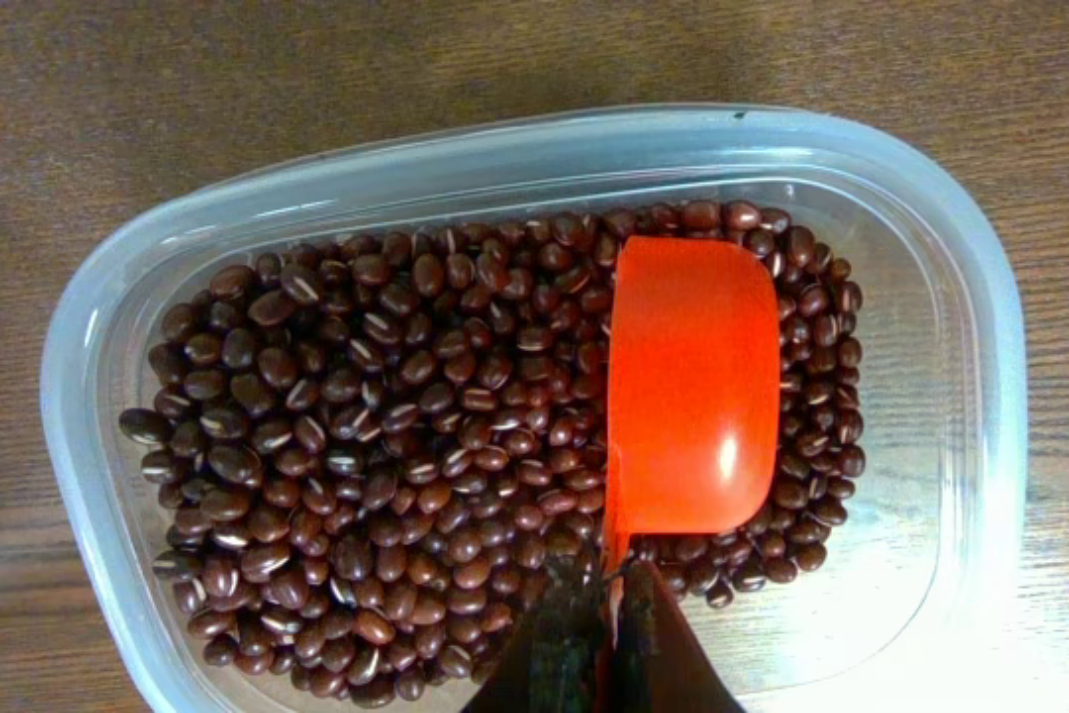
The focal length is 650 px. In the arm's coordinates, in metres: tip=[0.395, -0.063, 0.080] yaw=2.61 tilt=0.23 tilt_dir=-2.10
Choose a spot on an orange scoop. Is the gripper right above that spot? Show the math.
Orange scoop: pixel (693, 353)
Going straight down, the gripper lands at: (615, 523)
Offset right in the image ≈ 0.013 m
Offset up in the image ≈ 0.032 m
Image right, in the arm's axes = (cos(yaw), sin(yaw)) = (cos(2.61), sin(2.61)) = (-0.862, 0.507)
Image up, in the arm's axes = (-sin(yaw), cos(yaw)) = (-0.507, -0.862)
Move = offset right × image right + offset up × image up = 0.013 × (-0.862, 0.507) + 0.032 × (-0.507, -0.862) = (-0.027, -0.021) m
Target = tip + move = (0.395, -0.063) + (-0.027, -0.021) = (0.368, -0.084) m
Distance to move = √((-0.027)² + (-0.021)²) = 0.034 m
Lined up (within 0.02 m)? 0.034 ≥ 0.02, so no
